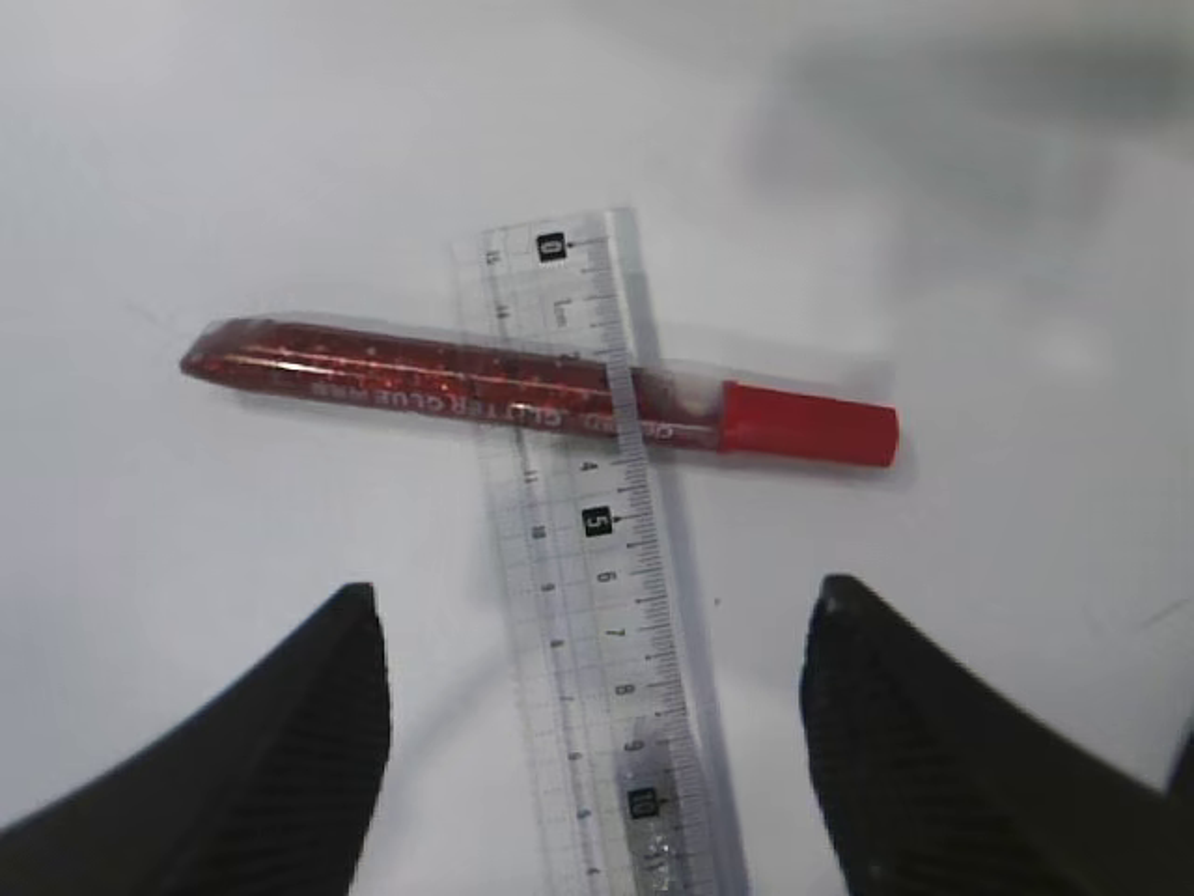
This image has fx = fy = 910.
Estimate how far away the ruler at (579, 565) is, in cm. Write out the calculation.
Actual size ~ 3.1 cm
Endpoints: (504, 577), (667, 553)
Apparent size = sqrt((667 - 504)**2 + (577 - 553)**2) = 165 px
Distance from the camera = focal length * actual size / apparent size = 910 * 3.1 / 165 = 17.1 cm
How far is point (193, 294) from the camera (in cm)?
17.9
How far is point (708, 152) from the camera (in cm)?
18.0
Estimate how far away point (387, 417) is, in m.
0.178
